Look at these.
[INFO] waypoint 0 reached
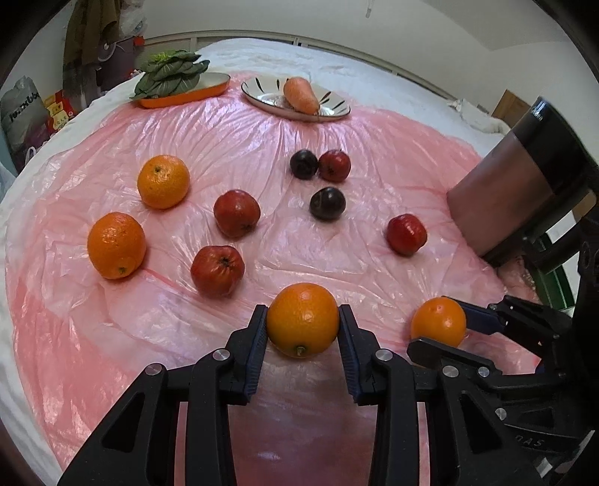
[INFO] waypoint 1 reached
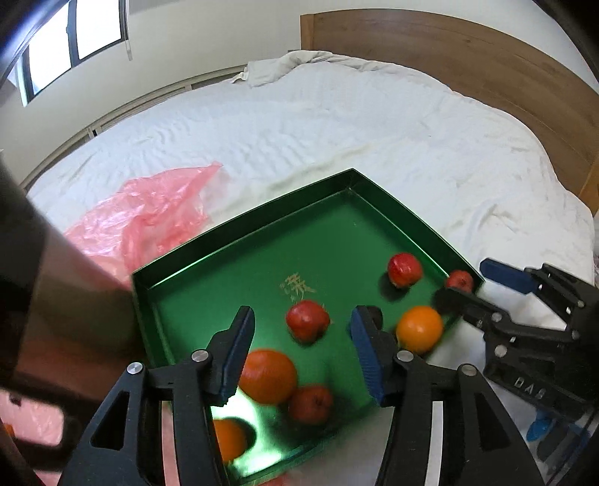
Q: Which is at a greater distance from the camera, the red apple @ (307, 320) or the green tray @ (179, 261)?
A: green tray
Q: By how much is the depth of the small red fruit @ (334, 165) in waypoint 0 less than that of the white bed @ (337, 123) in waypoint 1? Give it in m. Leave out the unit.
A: 0.239
